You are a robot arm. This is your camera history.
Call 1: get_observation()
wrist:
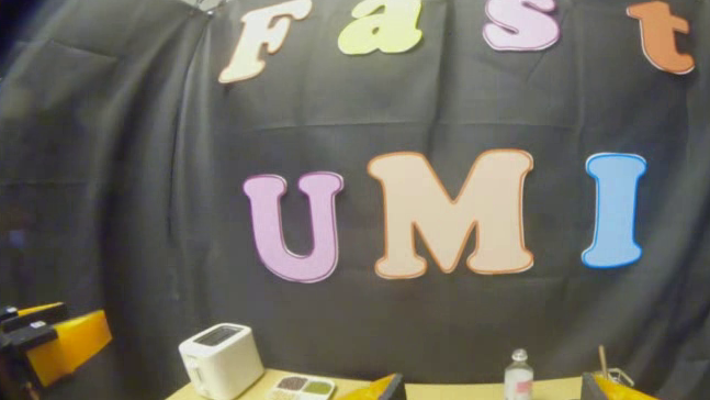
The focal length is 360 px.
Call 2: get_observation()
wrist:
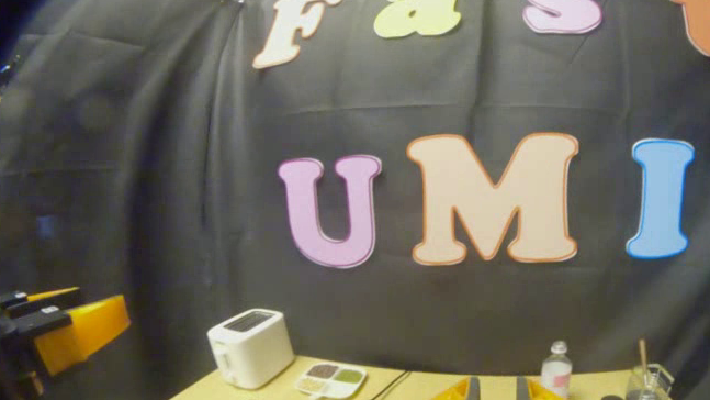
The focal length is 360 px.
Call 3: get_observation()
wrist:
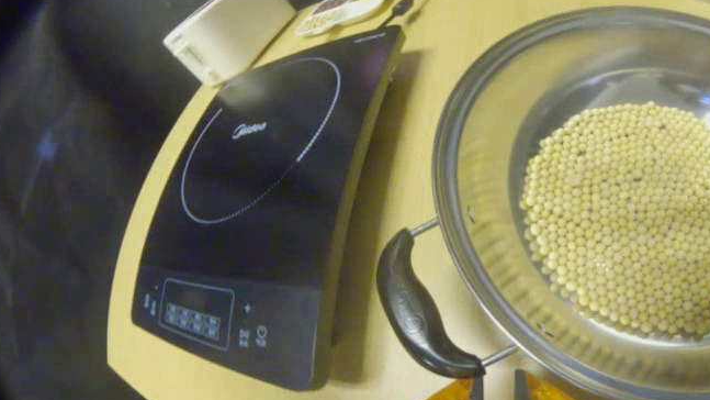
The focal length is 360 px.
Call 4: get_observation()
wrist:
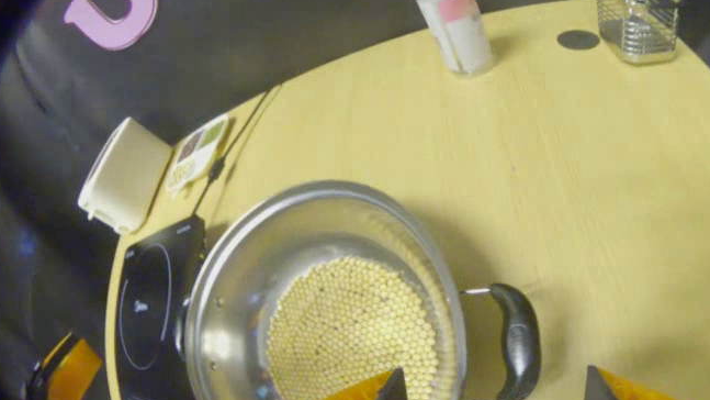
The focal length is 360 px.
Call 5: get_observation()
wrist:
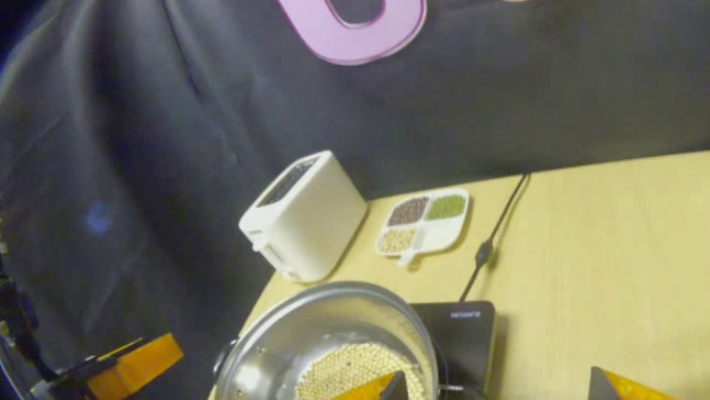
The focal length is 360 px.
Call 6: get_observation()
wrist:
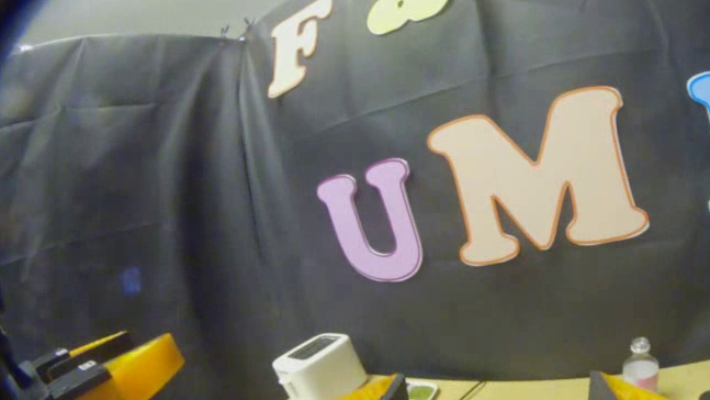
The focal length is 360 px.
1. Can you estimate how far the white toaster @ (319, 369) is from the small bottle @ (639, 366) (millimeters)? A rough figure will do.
697 millimetres.
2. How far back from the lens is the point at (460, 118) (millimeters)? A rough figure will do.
676 millimetres.
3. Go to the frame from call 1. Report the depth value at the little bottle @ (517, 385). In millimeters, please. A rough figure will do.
568 millimetres.
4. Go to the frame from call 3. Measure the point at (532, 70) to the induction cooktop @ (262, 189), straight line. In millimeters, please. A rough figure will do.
232 millimetres.
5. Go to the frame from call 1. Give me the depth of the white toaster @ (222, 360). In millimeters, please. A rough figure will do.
761 millimetres.
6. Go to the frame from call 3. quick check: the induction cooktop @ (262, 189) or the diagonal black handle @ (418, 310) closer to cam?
The diagonal black handle.
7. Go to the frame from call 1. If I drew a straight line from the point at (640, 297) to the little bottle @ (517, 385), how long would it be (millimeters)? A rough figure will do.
438 millimetres.
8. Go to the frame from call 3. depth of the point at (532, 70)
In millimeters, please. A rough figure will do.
220 millimetres.
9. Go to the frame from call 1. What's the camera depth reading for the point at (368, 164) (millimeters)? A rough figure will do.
863 millimetres.
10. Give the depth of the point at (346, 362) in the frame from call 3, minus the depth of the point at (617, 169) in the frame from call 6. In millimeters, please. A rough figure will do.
-259 millimetres.
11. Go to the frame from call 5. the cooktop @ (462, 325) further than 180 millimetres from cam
Yes.
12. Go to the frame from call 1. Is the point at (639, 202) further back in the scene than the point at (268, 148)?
No.
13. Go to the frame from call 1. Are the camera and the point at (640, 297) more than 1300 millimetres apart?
No.
